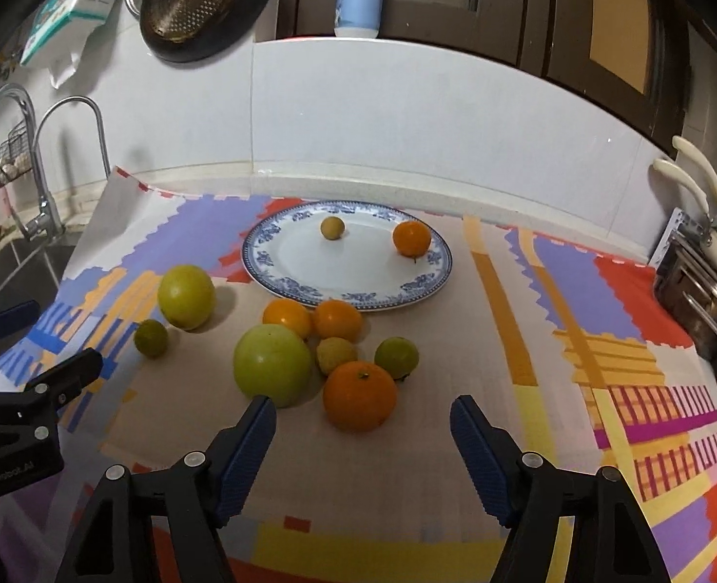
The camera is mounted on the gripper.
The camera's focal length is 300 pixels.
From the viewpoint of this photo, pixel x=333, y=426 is 16.5 centimeters away.
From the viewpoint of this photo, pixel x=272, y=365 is 15.3 centimeters away.
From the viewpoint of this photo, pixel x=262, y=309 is 24.1 centimeters away.
